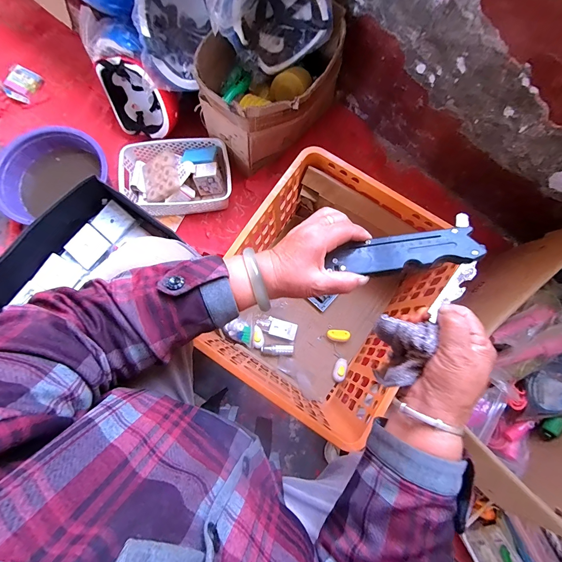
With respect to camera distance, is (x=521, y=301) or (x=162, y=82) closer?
(x=521, y=301)

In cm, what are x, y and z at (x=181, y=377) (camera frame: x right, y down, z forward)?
(-15.1, 14.7, 44.1)

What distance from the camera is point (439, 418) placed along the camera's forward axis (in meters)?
0.256

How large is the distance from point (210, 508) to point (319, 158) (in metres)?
0.596

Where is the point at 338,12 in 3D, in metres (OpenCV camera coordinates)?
(0.137, -0.634, 0.687)

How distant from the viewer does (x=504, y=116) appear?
650 millimetres

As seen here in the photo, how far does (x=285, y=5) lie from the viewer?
700 millimetres

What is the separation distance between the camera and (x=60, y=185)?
0.881m

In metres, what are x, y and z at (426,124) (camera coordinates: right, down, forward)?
(0.403, -0.432, 0.804)

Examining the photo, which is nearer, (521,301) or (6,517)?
(6,517)

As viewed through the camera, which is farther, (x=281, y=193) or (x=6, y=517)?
(x=281, y=193)

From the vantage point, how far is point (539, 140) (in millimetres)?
648

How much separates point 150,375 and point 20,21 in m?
1.369

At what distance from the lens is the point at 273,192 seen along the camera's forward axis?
1.935 ft

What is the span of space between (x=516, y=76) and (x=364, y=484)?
30.66 inches

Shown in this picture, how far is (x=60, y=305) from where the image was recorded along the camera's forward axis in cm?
27.7

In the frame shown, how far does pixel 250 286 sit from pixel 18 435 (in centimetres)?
20.2

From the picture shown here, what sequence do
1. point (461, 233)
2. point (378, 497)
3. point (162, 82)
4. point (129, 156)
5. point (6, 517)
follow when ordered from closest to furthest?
point (6, 517) < point (378, 497) < point (461, 233) < point (162, 82) < point (129, 156)

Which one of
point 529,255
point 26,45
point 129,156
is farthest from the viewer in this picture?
point 26,45

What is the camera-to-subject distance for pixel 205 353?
0.526 m

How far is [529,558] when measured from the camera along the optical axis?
0.655m

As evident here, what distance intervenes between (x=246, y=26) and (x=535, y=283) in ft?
2.710

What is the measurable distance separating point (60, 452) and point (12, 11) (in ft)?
4.930
